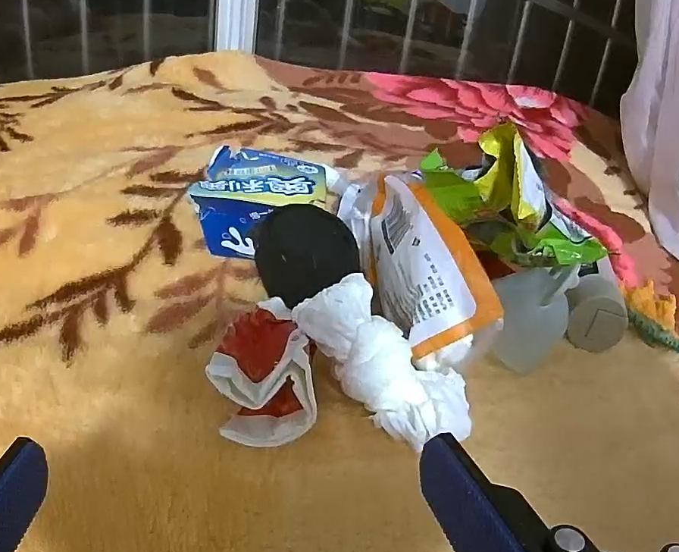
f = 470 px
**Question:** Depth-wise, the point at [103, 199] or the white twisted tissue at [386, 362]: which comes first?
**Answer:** Pretty sure it's the white twisted tissue at [386, 362].

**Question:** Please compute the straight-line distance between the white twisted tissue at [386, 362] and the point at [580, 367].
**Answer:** I get 17.4 cm.

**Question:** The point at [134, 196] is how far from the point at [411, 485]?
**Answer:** About 27.3 cm, straight-line.

